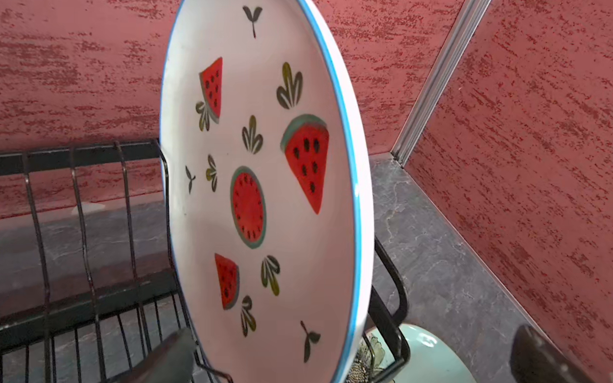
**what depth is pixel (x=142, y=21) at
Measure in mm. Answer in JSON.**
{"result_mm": 376}

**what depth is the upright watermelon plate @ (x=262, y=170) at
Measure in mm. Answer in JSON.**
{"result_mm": 164}

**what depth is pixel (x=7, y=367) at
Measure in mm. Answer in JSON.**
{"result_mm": 353}

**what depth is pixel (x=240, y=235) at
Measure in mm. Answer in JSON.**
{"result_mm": 194}

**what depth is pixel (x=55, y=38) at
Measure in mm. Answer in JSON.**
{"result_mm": 358}

